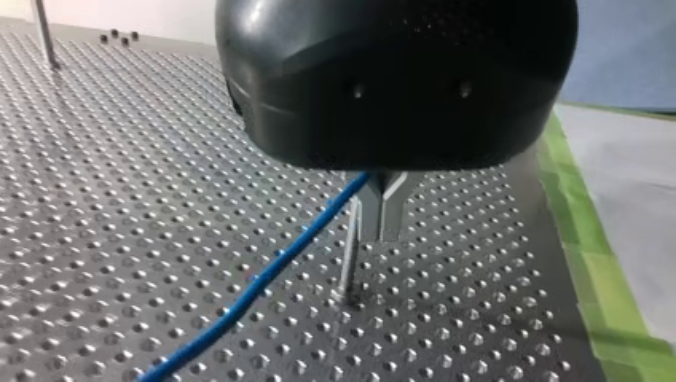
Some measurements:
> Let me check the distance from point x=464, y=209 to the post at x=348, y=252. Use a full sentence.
A straight line from point x=464, y=209 to the post at x=348, y=252 would be 15.8 cm long.
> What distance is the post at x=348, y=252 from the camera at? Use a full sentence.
Measured from the camera, the post at x=348, y=252 is 28.5 cm away.
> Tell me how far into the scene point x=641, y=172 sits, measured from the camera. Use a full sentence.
From the lens, point x=641, y=172 is about 51.0 cm away.
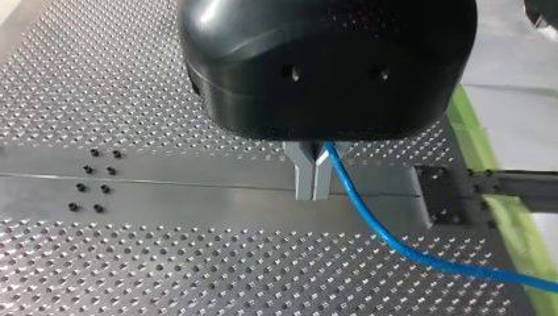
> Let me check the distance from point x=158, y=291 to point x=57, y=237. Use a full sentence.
A straight line from point x=158, y=291 to point x=57, y=237 would be 14.1 cm long.
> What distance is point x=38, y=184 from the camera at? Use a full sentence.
Measured from the camera, point x=38, y=184 is 50.9 cm away.
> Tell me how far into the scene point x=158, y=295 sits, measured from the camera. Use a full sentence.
From the lens, point x=158, y=295 is about 42.9 cm away.
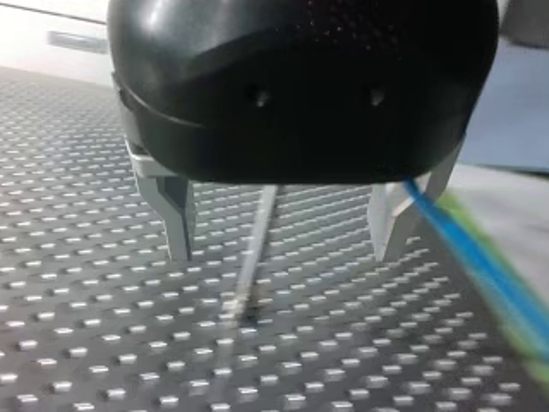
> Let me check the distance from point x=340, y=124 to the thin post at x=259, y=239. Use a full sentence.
A straight line from point x=340, y=124 to the thin post at x=259, y=239 would be 16.7 cm long.
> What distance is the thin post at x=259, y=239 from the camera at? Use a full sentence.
Measured from the camera, the thin post at x=259, y=239 is 24.6 cm away.
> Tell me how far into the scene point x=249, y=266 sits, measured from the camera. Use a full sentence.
From the lens, point x=249, y=266 is about 24.7 cm away.
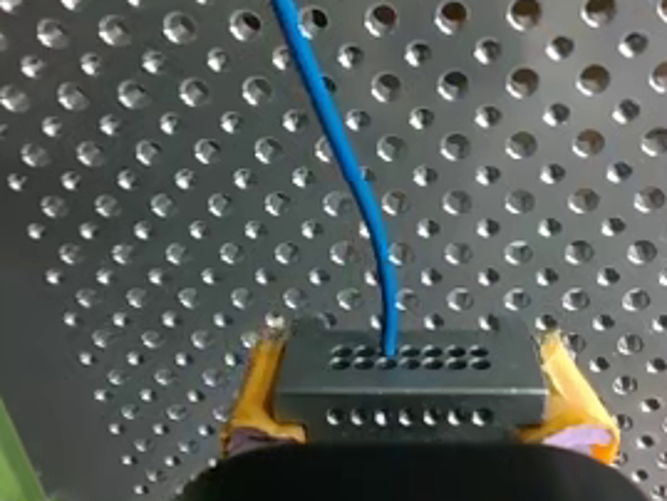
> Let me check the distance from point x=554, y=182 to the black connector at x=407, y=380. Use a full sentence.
A straight line from point x=554, y=182 to the black connector at x=407, y=380 would be 13.9 cm long.
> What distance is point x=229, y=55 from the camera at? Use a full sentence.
Measured from the camera, point x=229, y=55 is 22.8 cm away.
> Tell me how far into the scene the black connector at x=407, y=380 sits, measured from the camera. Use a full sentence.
From the lens, the black connector at x=407, y=380 is about 11.3 cm away.
